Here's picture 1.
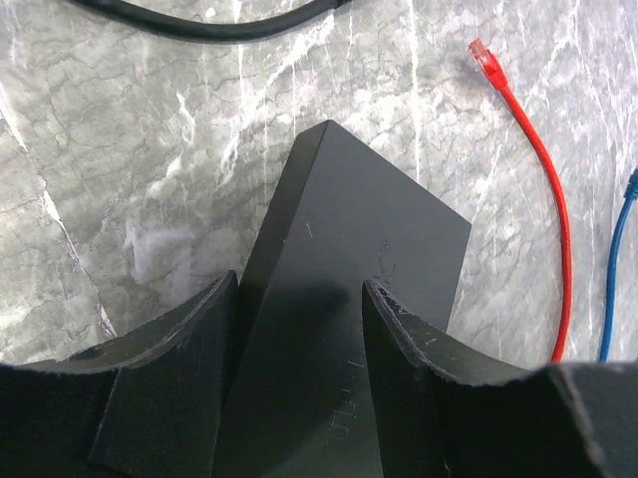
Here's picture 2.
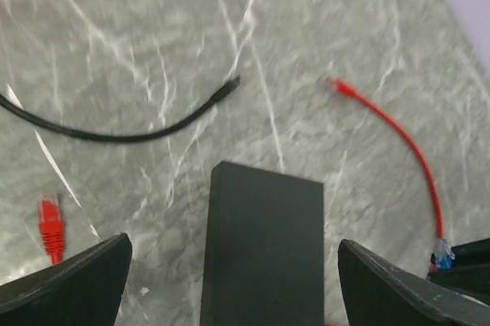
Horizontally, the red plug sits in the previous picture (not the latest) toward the right.
